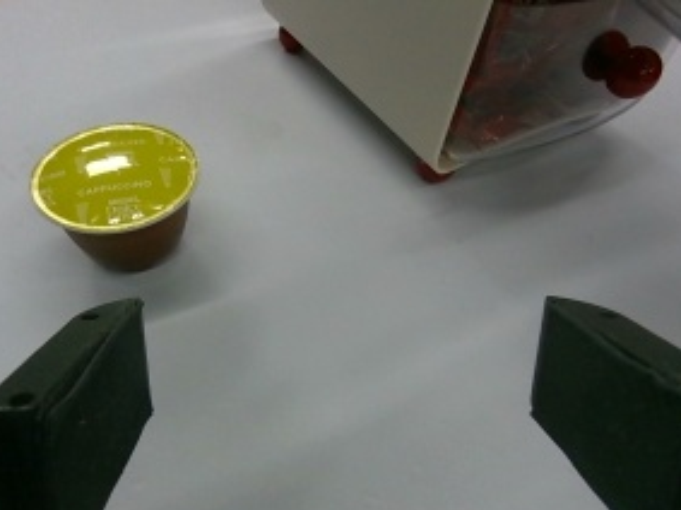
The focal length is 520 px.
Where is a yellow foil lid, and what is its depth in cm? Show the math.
Location: (114, 176)
Endpoints: (32, 178), (193, 178)
Size in the image = 193 - 32 = 161 px
True size ≈ 5.1 cm
Depth = focal length * true size / size in the image = 520 * 5.1 / 161 = 16.5 cm
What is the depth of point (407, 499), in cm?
14.5
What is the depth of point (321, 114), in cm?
25.6
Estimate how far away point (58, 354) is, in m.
0.075
